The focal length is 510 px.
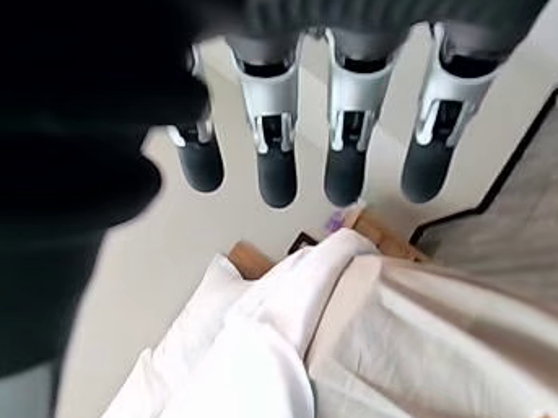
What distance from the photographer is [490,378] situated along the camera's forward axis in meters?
0.710

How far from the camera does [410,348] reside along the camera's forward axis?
71.6 cm

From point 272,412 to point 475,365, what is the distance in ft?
0.960

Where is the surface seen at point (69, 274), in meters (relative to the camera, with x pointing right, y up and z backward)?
(-0.025, -0.008, -0.061)

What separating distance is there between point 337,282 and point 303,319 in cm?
11.7

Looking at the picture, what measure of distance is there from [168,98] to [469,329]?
2.427ft

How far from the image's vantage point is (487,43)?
0.334 feet

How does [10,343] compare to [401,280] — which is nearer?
[10,343]

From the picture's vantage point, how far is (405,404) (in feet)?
2.295

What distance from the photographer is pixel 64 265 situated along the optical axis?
6.0cm

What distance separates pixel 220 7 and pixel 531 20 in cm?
5.6

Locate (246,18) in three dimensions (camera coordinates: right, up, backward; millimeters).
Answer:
(-5, 25, -74)

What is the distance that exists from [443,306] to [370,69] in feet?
2.154

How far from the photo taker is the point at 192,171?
0.163m

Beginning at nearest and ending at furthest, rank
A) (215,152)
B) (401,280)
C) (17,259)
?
(17,259), (215,152), (401,280)

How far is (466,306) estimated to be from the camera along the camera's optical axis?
0.733 meters

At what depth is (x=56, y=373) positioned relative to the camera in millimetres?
65

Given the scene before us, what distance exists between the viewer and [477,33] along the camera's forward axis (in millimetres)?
98

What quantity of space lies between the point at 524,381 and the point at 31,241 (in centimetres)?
76.1

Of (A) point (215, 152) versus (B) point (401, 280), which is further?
(B) point (401, 280)

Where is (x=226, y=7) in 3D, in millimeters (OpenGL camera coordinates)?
(-6, 24, -67)

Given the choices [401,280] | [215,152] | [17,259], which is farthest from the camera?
[401,280]
